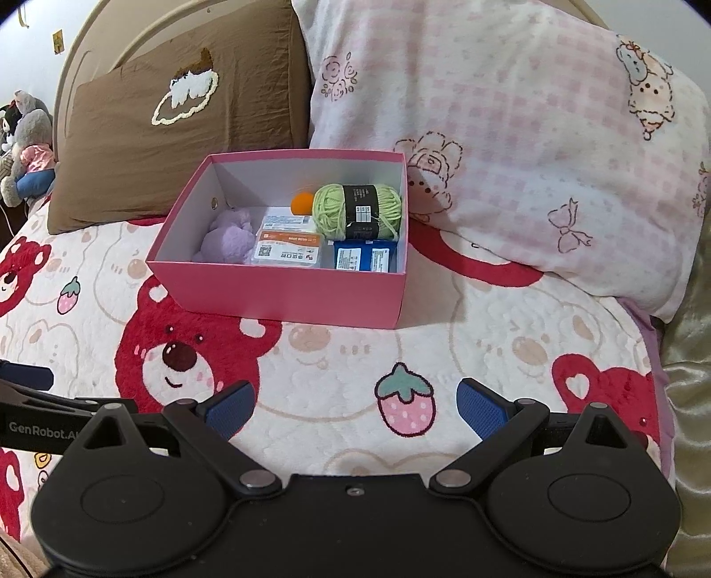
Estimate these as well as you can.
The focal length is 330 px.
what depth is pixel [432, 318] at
0.382 meters

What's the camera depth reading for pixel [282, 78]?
0.383 meters

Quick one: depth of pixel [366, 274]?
0.296 meters

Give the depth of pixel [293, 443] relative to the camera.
0.311 meters

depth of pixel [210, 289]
0.343 meters

